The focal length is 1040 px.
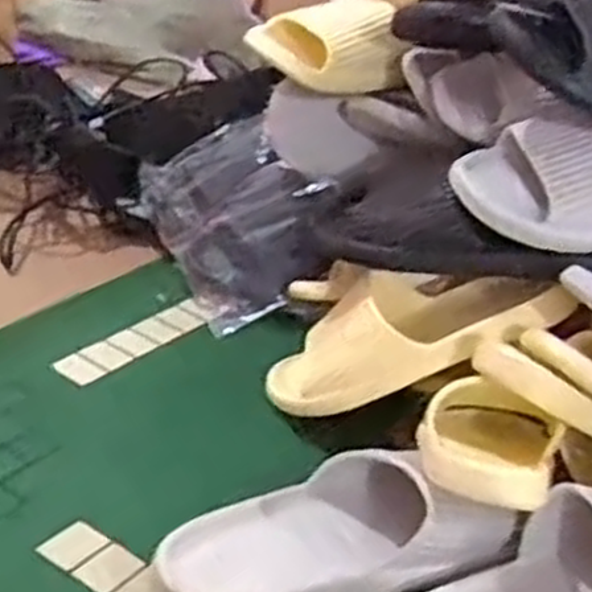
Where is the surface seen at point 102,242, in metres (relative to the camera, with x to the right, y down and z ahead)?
(-0.200, -0.055, 1.083)

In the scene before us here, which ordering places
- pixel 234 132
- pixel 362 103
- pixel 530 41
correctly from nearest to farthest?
pixel 530 41 < pixel 362 103 < pixel 234 132

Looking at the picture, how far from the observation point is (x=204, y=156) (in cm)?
106.3

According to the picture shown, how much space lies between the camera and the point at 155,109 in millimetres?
1099

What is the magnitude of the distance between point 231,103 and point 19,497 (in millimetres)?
514

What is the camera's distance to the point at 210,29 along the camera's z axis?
1.612 metres

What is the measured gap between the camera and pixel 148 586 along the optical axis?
0.629m

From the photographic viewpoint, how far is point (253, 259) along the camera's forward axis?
3.165 ft

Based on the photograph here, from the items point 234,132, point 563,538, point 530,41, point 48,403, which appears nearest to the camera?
point 563,538

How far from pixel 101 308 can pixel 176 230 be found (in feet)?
0.443

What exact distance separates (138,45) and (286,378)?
942mm

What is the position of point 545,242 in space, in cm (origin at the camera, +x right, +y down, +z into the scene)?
(17.8, -3.8, 74.1)

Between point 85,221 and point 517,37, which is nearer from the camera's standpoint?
point 517,37

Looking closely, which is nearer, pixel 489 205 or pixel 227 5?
pixel 489 205

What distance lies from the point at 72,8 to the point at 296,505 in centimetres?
114.2

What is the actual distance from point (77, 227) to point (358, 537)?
0.550 meters

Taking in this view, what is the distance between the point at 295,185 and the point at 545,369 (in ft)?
1.145

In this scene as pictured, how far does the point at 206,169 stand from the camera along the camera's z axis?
105.2 cm

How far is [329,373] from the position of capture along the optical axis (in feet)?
2.606

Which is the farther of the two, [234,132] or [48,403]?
[234,132]

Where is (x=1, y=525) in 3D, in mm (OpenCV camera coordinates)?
(-191, 149, 681)

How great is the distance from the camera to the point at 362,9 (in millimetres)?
898

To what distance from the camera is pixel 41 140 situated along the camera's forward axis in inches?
44.98
